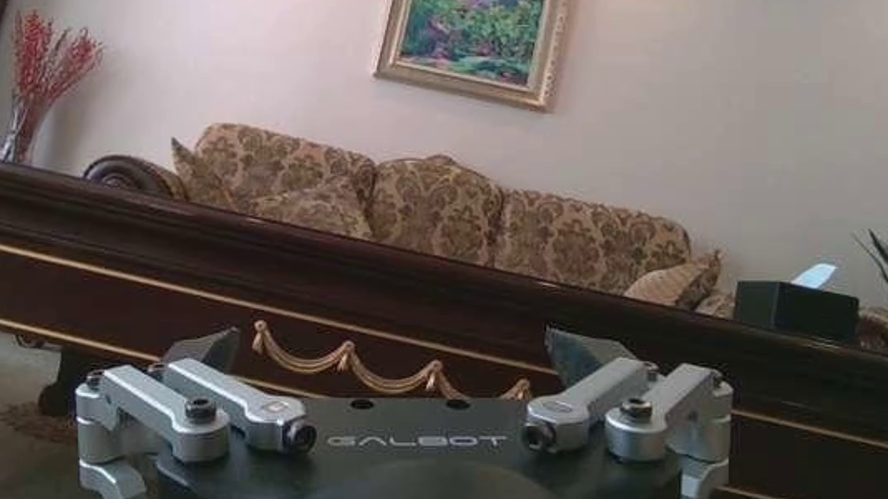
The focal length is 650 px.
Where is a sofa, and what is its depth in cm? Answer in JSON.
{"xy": [420, 208], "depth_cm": 262.3}
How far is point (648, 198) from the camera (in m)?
2.905
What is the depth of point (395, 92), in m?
3.008
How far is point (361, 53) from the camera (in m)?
3.033
